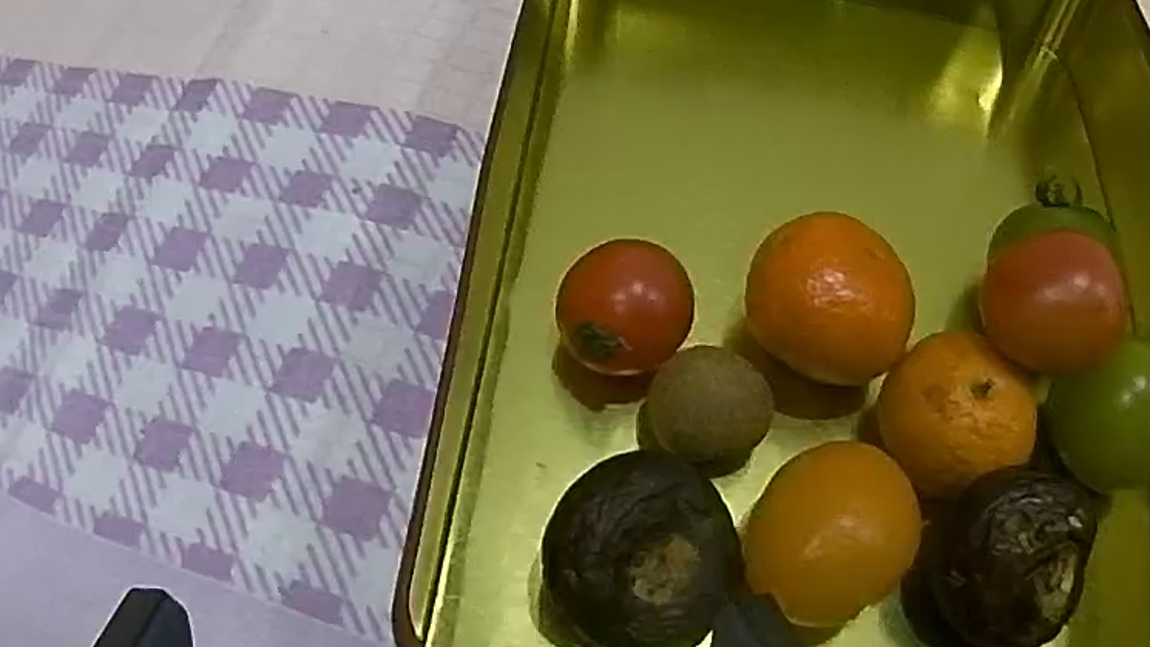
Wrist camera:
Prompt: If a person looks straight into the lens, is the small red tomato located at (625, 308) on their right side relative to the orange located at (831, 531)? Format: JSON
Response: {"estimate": "yes"}

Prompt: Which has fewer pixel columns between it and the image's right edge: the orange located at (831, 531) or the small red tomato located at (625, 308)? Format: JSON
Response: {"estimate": "the orange"}

